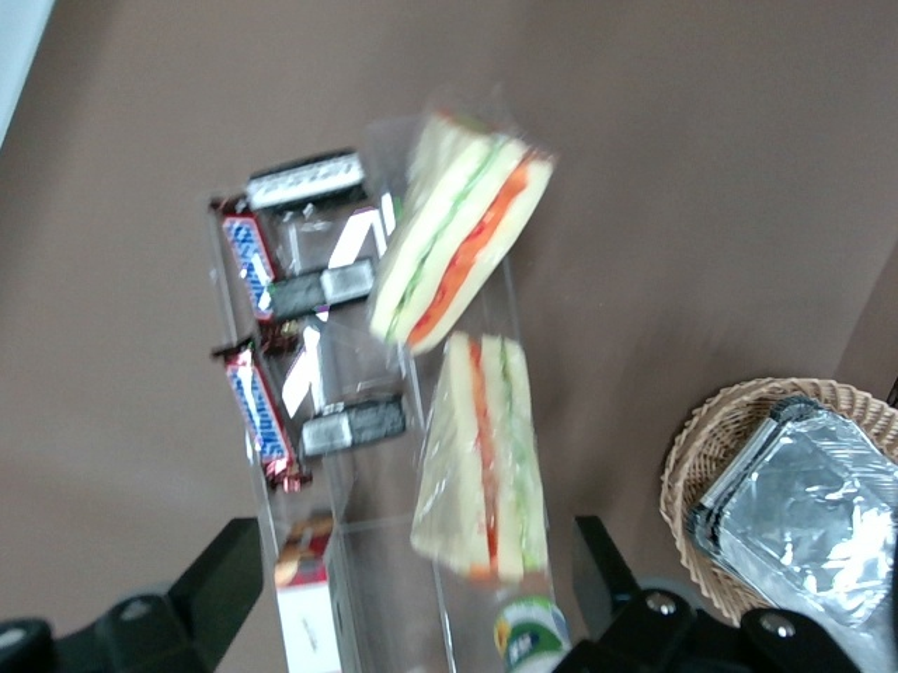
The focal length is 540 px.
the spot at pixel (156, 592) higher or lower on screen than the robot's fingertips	lower
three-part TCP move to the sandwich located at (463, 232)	1.3 cm to the right, 9.1 cm up, 13.7 cm forward
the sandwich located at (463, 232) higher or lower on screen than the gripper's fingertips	higher
